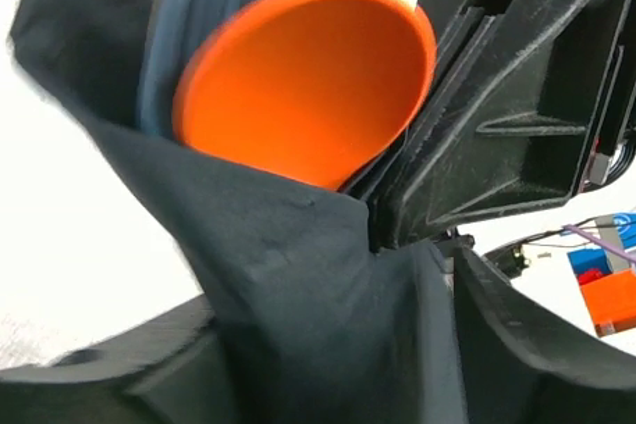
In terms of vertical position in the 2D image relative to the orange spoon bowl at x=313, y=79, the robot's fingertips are further down.
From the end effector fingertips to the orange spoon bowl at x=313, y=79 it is 7.7 cm.
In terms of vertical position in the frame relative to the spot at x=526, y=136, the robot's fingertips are further down.
